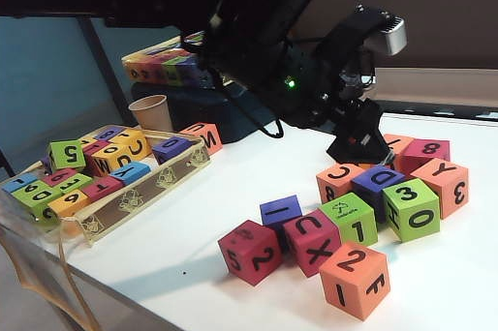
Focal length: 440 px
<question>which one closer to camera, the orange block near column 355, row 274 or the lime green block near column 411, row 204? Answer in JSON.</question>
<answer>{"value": "orange block"}</answer>
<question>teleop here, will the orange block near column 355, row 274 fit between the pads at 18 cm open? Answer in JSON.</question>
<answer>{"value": true}</answer>
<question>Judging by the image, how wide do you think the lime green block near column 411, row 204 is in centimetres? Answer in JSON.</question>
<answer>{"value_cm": 6.7}</answer>
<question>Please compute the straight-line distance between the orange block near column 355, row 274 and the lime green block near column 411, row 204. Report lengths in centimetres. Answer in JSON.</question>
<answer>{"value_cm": 12.9}</answer>
